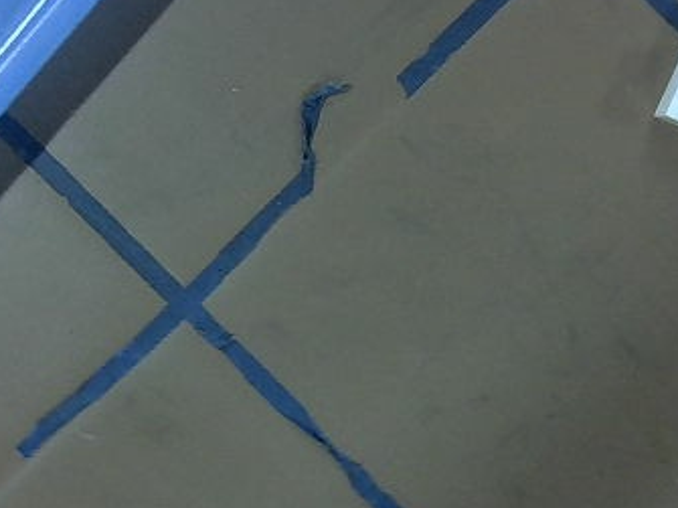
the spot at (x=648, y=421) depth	41.9cm
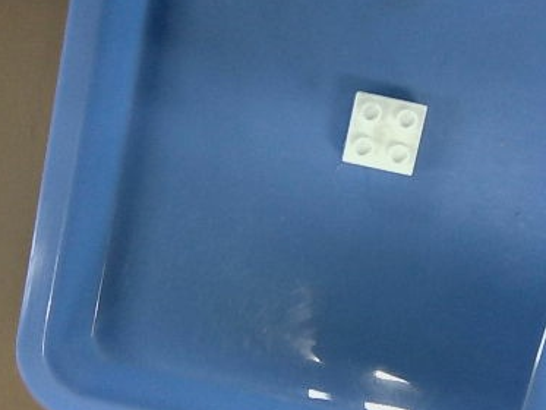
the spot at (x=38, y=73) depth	35.8cm
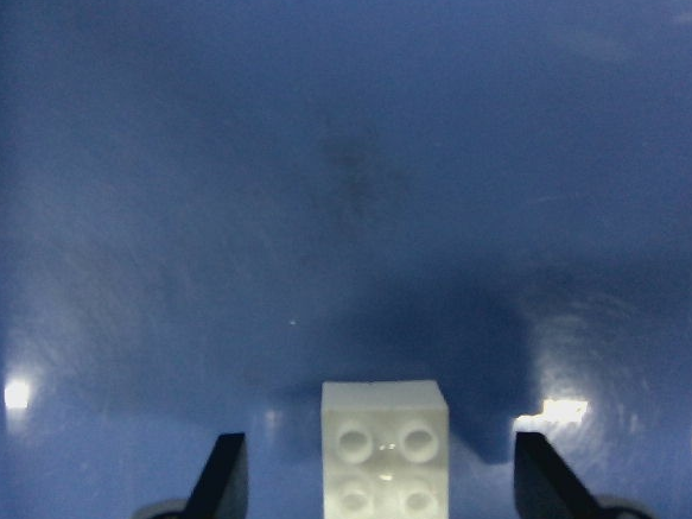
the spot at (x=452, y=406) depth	16.3cm
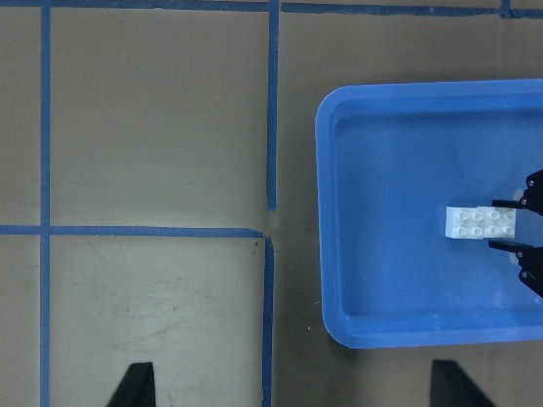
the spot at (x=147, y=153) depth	47.8cm
